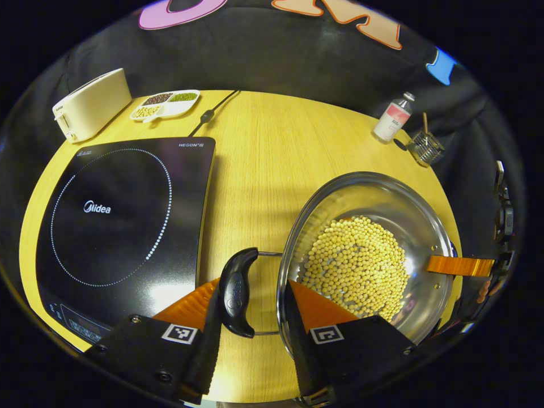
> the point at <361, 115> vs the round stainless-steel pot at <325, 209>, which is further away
the point at <361, 115>
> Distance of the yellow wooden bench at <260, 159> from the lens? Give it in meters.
0.273 m
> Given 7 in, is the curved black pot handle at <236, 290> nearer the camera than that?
yes
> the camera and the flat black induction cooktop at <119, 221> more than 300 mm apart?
no
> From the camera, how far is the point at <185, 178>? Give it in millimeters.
180 mm
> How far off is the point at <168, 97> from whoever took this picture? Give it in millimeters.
321 mm
